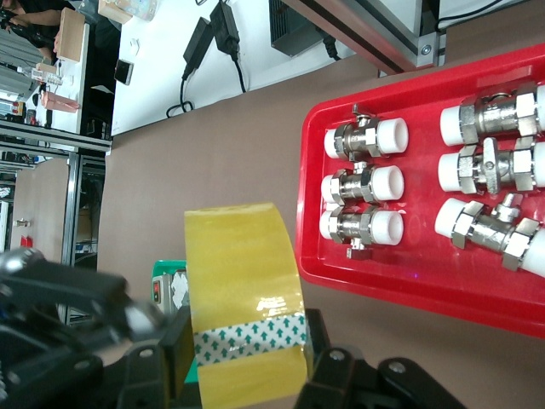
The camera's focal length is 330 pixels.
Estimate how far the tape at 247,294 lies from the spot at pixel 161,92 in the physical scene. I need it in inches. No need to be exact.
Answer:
37
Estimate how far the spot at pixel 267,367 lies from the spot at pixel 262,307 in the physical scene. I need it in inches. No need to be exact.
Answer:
1
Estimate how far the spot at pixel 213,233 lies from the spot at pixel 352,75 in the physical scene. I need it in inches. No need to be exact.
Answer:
16
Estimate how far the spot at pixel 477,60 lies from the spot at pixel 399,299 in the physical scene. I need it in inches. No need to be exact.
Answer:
11
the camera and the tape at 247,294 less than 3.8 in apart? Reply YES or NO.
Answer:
NO
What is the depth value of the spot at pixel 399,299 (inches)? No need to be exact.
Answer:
15
